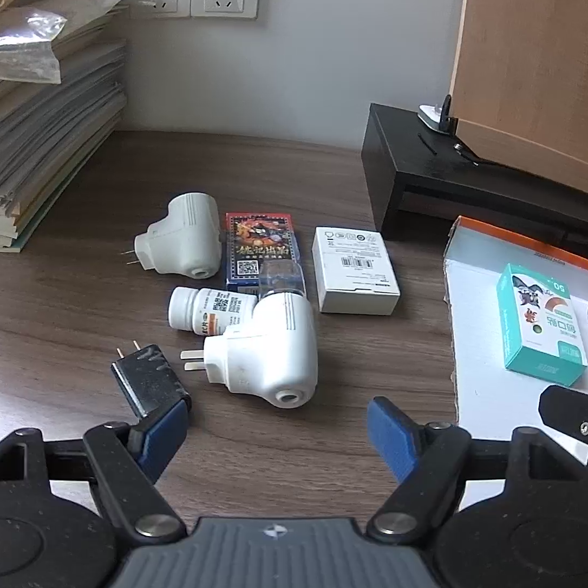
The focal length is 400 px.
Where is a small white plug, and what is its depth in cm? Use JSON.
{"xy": [182, 244], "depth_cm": 28.7}
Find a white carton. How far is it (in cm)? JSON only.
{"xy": [356, 281], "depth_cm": 29.7}
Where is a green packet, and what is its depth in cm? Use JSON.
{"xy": [543, 344], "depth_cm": 25.8}
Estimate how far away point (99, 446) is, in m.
0.085
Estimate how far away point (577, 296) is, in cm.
34.4
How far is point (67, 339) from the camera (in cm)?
26.6
